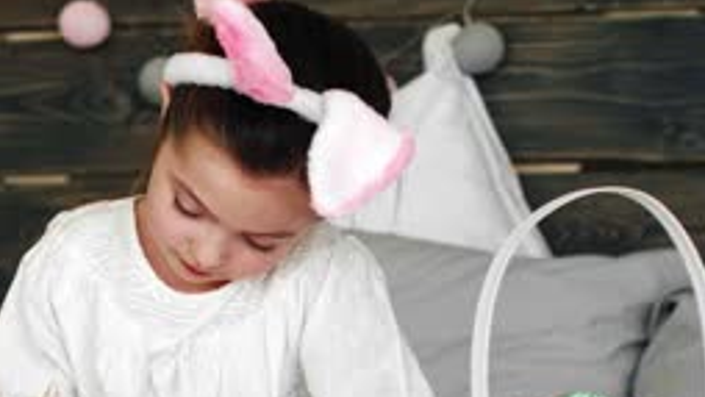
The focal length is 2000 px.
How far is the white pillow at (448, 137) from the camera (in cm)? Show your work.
Endpoints: (446, 23), (446, 244)
Real size ≈ 30.6 cm
Size in the image = 244 − 23 = 221 px
Distance from the camera = focal length × real size / size in the image = 2000 × 30.6 / 221 = 276.9 cm
